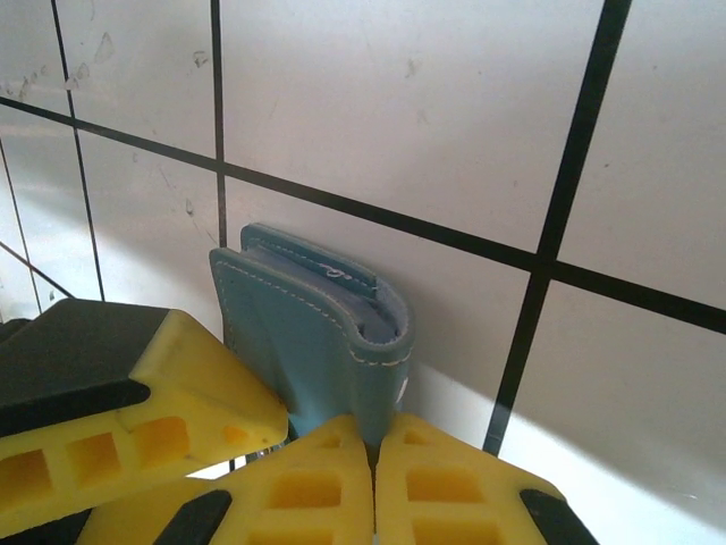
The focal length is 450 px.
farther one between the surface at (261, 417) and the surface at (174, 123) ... surface at (174, 123)
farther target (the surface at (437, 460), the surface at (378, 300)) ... surface at (378, 300)
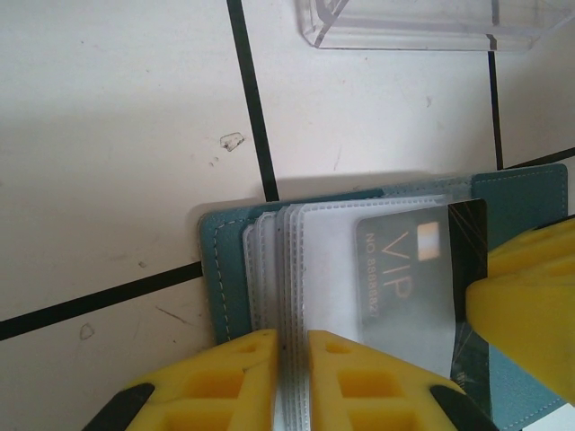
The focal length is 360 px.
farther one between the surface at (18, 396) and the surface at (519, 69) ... surface at (519, 69)
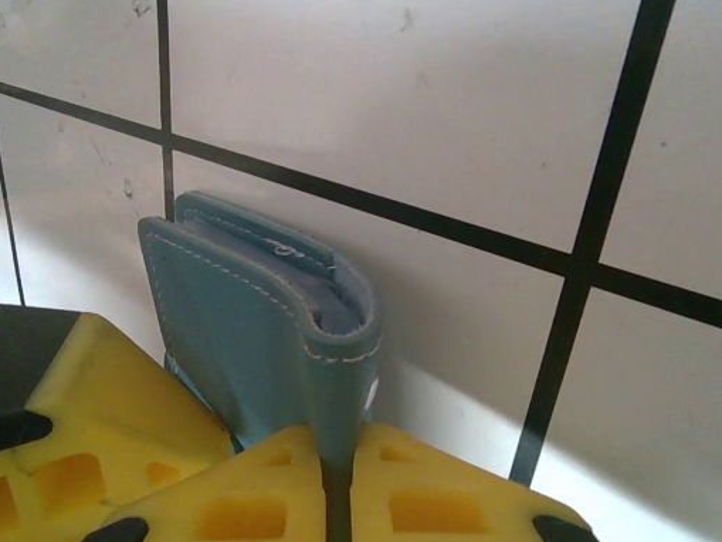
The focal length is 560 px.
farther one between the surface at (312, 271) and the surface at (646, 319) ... surface at (312, 271)
